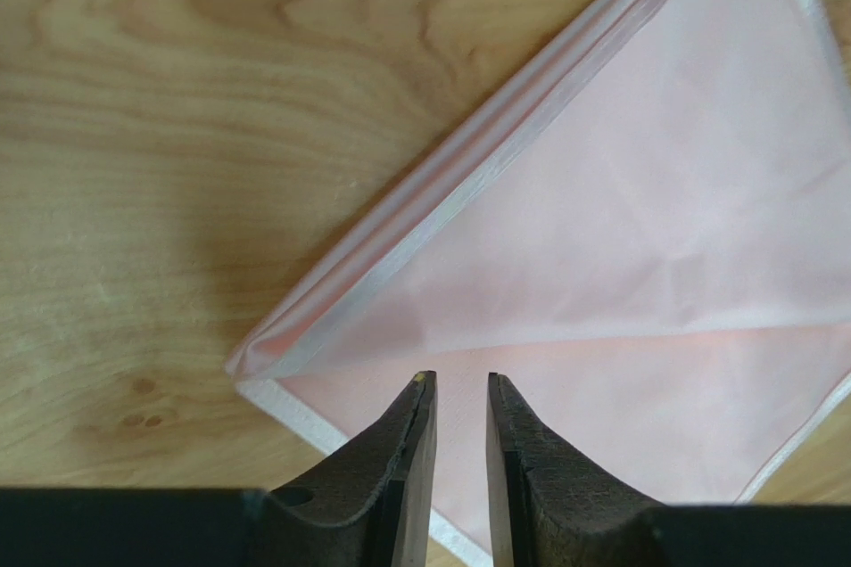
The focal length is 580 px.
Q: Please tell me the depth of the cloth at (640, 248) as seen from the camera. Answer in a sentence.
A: The cloth at (640, 248) appears at a camera distance of 22.6 centimeters.
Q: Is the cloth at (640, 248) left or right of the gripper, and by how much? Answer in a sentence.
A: The side-to-side move that centers the gripper on the cloth at (640, 248) is 6.9 centimeters right.
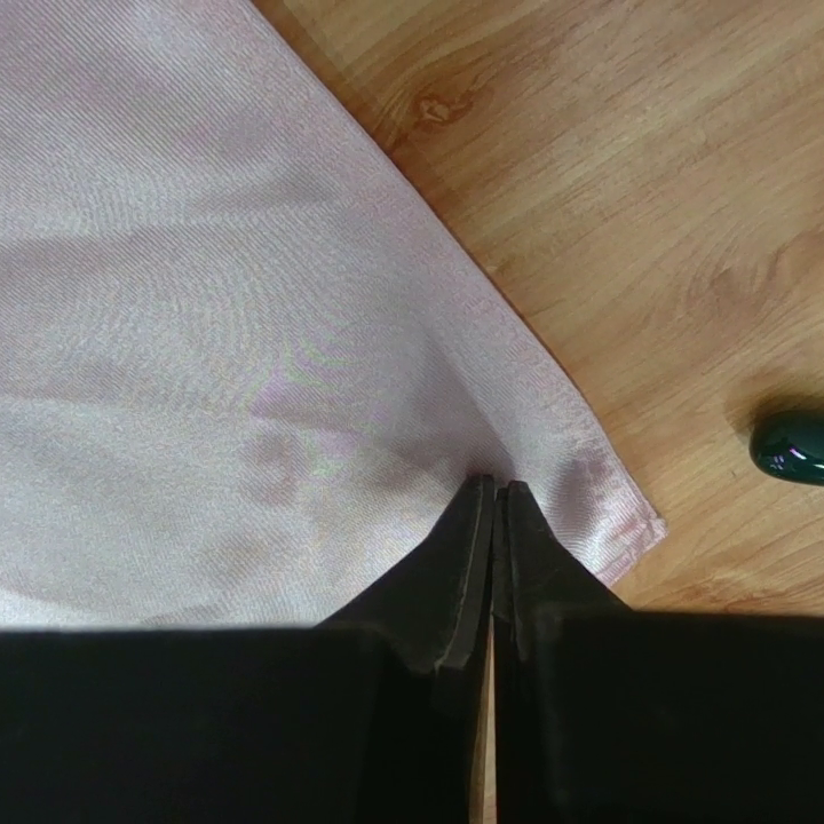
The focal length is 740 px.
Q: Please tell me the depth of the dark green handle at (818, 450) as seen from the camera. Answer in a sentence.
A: The dark green handle appears at a camera distance of 14.1 centimeters.
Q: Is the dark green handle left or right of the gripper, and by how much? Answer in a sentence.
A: The side-to-side move that centers the gripper on the dark green handle is 6.3 centimeters right.
